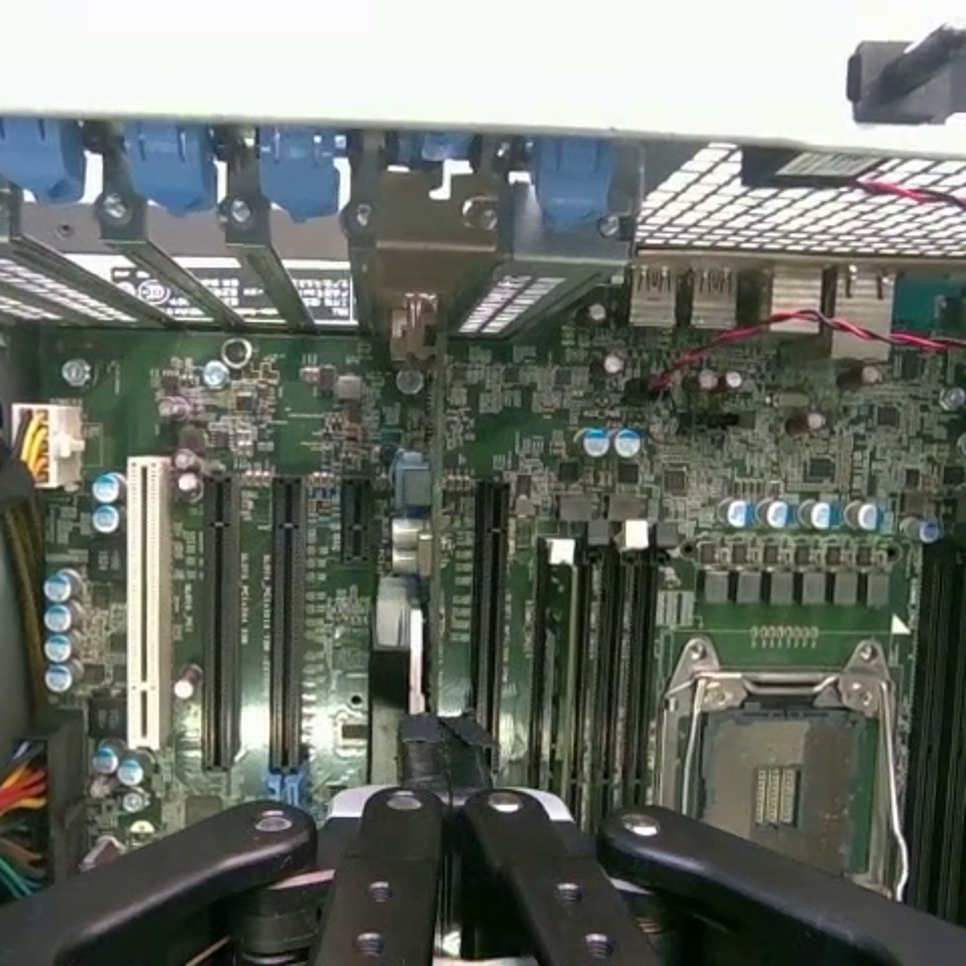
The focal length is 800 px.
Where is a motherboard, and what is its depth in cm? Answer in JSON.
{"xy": [638, 562], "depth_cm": 24.2}
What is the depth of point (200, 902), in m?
0.087
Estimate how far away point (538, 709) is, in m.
0.247
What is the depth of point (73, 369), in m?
0.236
